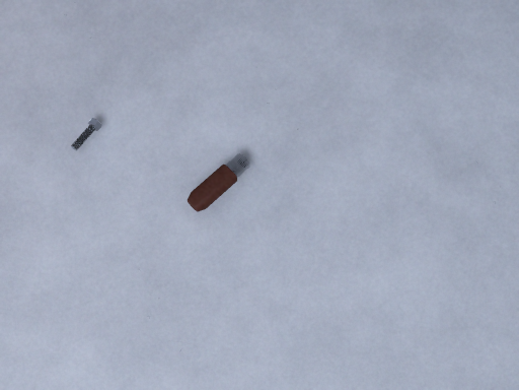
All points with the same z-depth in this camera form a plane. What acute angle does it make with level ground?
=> 22 deg
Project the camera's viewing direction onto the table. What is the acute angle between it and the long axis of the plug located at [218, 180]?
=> 42 deg
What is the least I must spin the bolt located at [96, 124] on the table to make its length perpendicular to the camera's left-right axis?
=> 31 deg
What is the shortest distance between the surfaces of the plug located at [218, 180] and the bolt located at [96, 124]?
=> 90 mm
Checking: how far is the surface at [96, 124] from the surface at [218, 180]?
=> 106 mm
